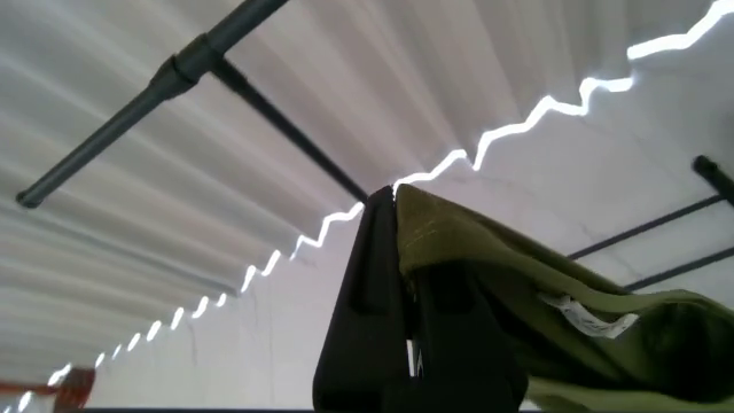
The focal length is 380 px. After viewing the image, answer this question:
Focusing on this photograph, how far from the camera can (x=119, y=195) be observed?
1.32 meters

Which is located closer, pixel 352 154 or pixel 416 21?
pixel 416 21

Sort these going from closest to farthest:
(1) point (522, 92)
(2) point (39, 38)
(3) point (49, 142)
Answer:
(2) point (39, 38), (3) point (49, 142), (1) point (522, 92)

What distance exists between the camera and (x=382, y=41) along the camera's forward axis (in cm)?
109.6

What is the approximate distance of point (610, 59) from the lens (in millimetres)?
1268

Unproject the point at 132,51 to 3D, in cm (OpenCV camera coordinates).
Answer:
(-62.8, -41.4, 96.8)

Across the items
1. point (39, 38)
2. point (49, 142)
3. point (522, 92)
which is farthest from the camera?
point (522, 92)

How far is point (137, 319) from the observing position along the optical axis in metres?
1.92

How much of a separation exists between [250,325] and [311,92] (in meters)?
1.16

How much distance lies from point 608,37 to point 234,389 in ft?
6.56

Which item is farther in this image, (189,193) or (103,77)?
(189,193)

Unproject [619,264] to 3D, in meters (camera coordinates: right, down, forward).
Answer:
(0.737, 0.169, 1.083)

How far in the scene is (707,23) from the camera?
4.100ft

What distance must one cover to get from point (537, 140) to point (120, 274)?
185.5cm

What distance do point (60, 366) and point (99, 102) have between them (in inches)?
73.95

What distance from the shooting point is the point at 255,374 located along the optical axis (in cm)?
161.9

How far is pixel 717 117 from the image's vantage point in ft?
3.68

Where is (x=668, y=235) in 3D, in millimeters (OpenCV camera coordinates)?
(850, 83, 1049)

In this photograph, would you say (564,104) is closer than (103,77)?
No

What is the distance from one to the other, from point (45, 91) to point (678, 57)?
1.98 metres

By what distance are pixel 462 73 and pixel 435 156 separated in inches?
14.94

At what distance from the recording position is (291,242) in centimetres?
176.1

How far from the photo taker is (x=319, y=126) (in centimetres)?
129.7
